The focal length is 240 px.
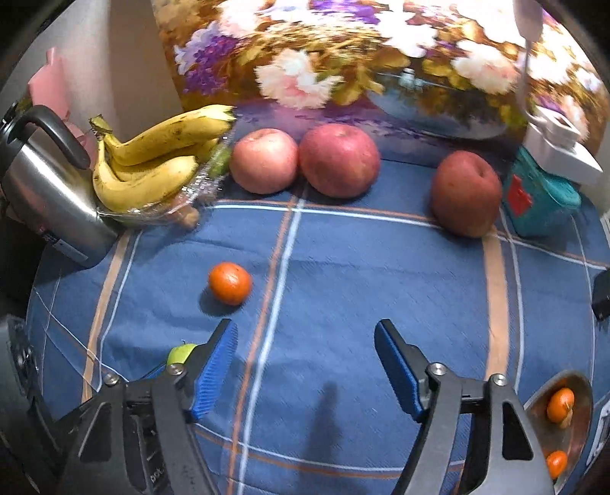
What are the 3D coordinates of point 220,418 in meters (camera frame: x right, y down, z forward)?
(-0.070, 0.131, 0.155)

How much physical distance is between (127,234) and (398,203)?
0.342 m

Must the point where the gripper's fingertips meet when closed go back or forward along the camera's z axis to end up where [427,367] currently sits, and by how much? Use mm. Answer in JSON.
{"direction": "back", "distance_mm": 56}

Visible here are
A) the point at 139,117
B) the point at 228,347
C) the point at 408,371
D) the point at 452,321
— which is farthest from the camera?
the point at 139,117

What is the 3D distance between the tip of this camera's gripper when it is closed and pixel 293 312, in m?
0.059

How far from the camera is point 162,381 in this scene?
0.211ft

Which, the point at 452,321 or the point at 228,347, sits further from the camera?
the point at 452,321

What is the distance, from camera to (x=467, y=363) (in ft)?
0.473

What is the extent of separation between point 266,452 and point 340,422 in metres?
0.066

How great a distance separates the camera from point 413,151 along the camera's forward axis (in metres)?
0.226

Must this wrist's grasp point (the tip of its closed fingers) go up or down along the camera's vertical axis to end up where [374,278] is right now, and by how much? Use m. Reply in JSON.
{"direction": "up", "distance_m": 0.022}

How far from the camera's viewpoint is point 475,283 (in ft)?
0.558

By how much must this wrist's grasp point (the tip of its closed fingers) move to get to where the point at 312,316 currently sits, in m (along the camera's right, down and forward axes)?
(0.006, 0.007, 0.054)

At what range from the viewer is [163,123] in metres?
0.174

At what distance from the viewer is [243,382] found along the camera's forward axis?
16.8 centimetres

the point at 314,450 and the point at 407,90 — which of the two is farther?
the point at 407,90

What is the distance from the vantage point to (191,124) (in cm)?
16.9

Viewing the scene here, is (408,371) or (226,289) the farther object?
(226,289)

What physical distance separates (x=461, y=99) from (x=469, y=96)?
1.0 centimetres

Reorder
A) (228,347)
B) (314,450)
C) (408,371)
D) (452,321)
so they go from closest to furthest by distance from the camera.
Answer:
(408,371) → (228,347) → (314,450) → (452,321)

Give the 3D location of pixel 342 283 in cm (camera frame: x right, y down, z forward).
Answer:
(3.2, 1.8, 19.0)

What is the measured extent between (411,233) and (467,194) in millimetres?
66

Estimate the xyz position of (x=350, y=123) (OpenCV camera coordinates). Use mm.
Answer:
(50, -151, 218)

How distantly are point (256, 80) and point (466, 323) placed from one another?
0.312 meters

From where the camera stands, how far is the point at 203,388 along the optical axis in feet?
0.230

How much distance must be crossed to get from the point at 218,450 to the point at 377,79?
0.370 metres

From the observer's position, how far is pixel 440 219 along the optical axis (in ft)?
0.631
